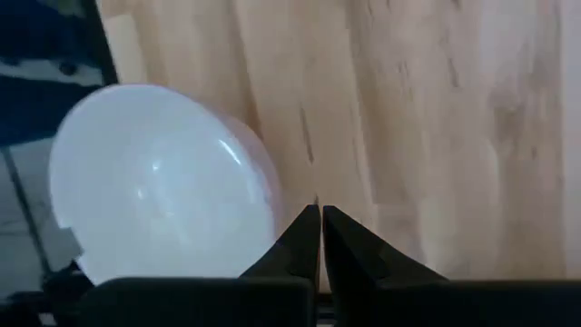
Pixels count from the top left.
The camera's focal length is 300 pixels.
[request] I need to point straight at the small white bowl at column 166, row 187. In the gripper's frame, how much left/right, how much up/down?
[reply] 121 mm left / 53 mm down.
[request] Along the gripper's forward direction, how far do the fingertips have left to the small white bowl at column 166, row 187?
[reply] Approximately 140 mm.
